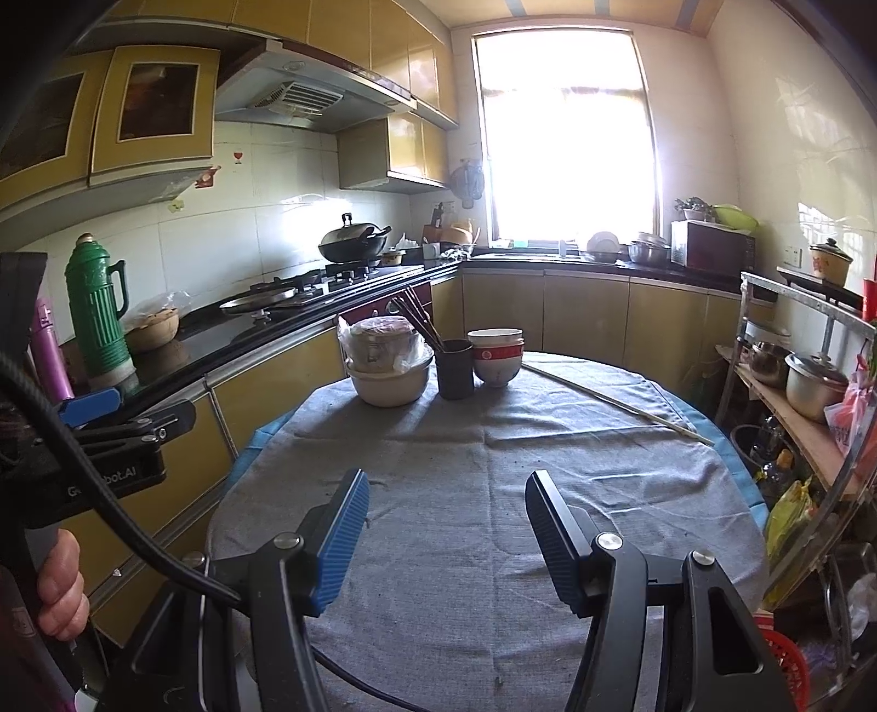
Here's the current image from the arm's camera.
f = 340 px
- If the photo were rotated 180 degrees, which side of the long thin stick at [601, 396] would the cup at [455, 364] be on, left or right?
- right
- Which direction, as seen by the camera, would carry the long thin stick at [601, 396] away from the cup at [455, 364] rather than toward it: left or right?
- right
